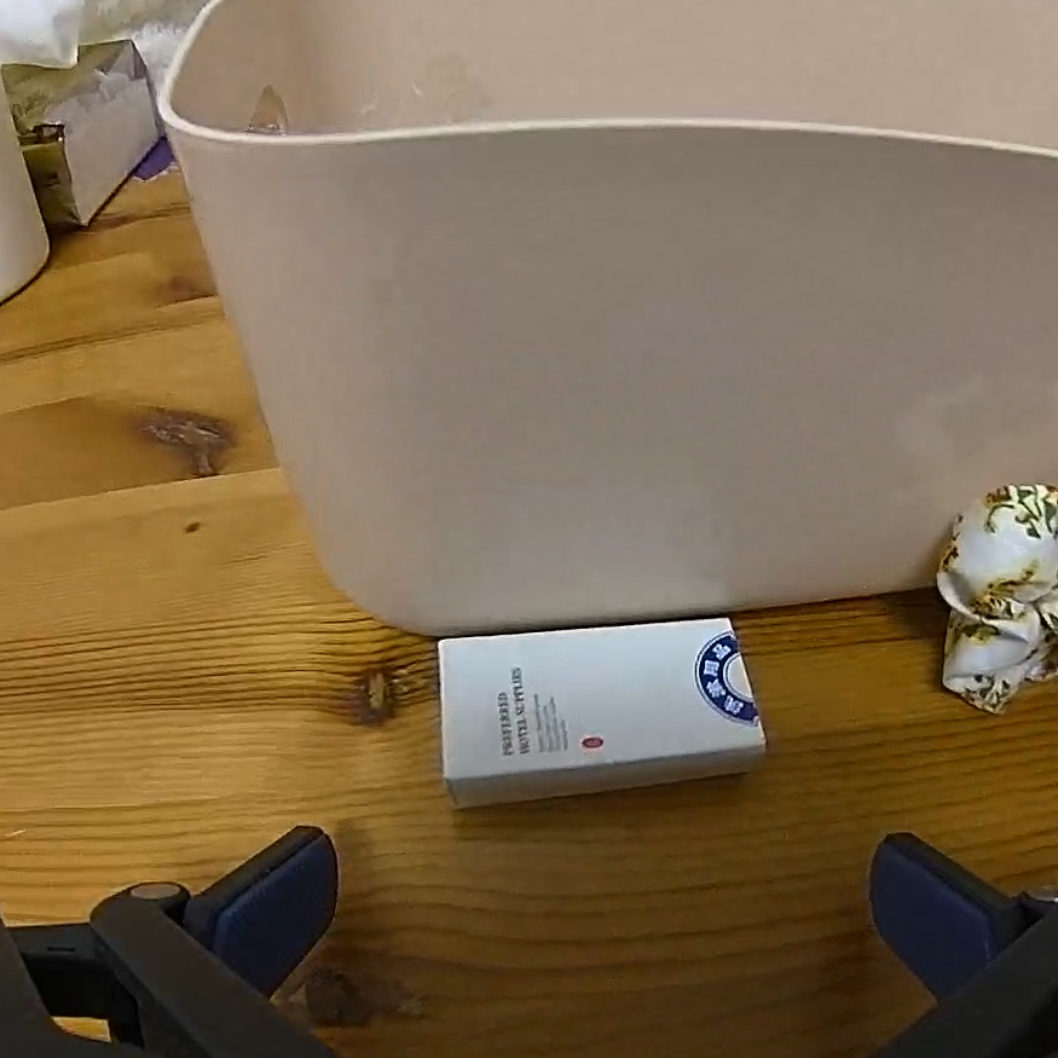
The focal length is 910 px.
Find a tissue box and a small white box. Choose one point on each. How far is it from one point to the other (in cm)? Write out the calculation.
Tissue box: pixel (84, 127), depth ≈ 29.8 cm
Small white box: pixel (602, 711), depth ≈ 16.7 cm
Difference across the image ≈ 32.4 cm
Depth difference = 29.8 − 16.7 = 13.1 cm
Distance = √(difference across the image² + depth difference²) = √(32.4² + 13.1²) = 34.9 cm
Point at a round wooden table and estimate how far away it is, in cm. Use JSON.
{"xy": [1, 624], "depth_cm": 19.1}
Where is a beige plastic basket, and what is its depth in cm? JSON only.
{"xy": [728, 318], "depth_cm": 11.9}
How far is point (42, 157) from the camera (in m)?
0.28
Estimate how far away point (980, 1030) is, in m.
0.07
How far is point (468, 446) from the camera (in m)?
0.14
